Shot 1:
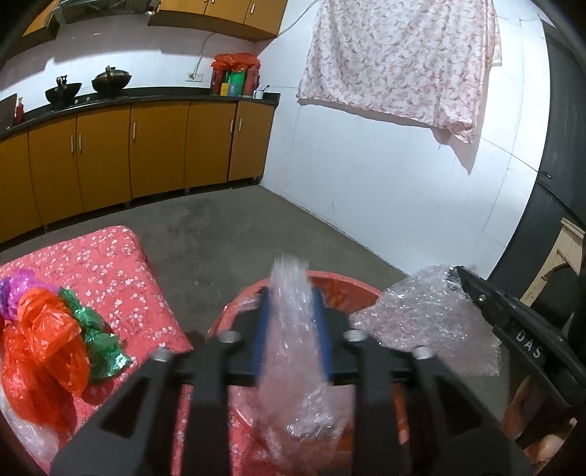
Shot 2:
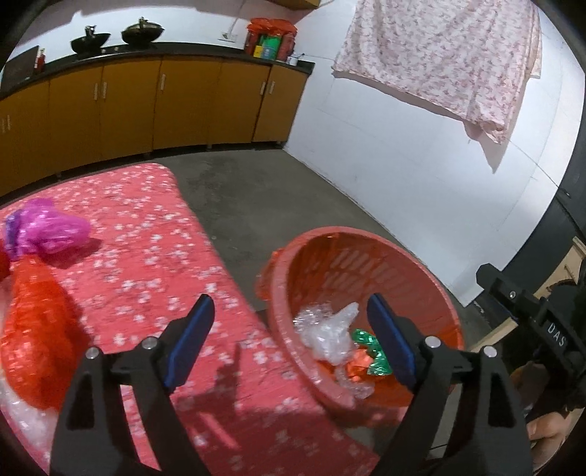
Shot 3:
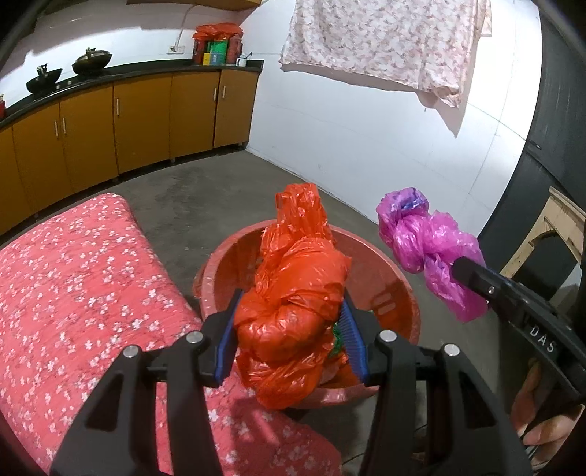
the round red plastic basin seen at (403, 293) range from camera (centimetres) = 28.3
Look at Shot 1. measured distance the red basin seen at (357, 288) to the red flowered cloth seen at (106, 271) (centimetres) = 37.9
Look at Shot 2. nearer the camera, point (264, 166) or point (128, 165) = point (128, 165)
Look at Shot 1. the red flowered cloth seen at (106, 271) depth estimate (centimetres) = 23.3
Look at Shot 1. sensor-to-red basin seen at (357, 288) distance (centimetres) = 33.7
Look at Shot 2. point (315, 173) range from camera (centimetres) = 174.3
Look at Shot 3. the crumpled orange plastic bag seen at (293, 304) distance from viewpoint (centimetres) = 9.2
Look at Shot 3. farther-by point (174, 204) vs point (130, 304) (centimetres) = 95.6
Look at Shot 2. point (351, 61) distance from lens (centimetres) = 114.0
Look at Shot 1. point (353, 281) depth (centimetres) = 34.0
